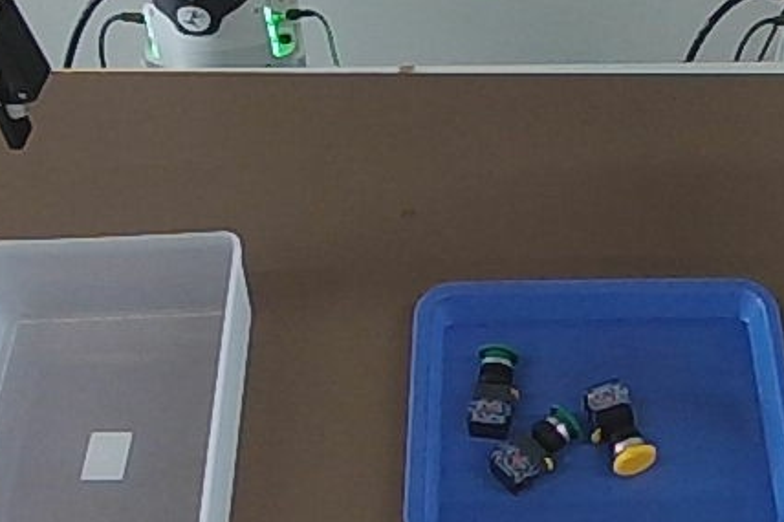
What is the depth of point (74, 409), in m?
0.98
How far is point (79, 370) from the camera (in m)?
1.01
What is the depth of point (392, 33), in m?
2.02
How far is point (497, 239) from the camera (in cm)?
110.5
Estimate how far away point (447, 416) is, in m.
0.98
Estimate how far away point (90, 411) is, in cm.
98.3
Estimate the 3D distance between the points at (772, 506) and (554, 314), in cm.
26.3
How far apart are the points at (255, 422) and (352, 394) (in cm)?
8.6
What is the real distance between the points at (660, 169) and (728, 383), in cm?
26.5
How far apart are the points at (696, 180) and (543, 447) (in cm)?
36.4
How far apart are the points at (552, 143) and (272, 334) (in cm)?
35.4
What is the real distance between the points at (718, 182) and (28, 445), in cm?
69.4
